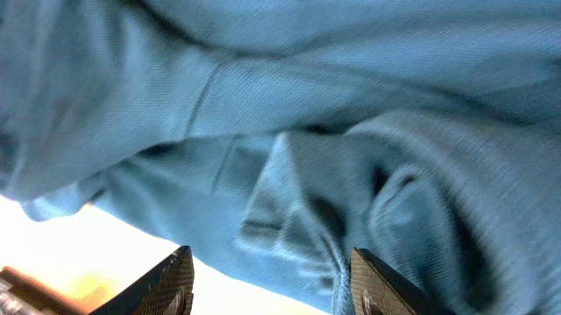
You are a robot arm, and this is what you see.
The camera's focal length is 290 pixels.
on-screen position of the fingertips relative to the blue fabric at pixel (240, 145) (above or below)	below
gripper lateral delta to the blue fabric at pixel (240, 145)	left by 2 centimetres
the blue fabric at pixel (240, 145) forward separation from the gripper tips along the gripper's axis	8 centimetres
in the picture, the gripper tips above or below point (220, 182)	below
